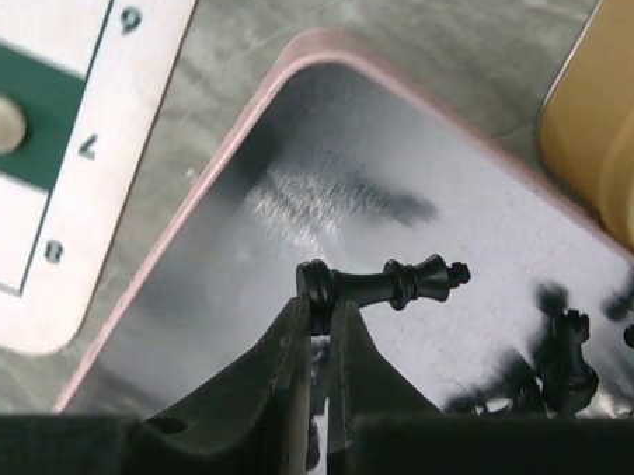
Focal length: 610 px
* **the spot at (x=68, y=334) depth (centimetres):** 20.2
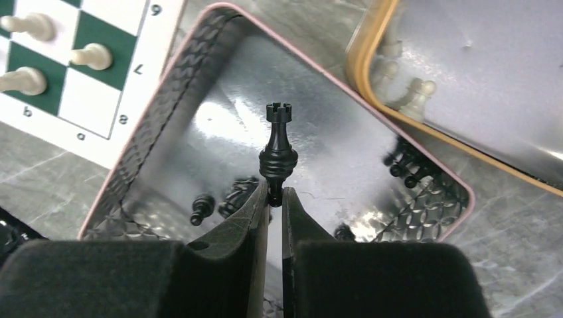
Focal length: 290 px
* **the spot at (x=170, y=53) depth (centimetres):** 18.1
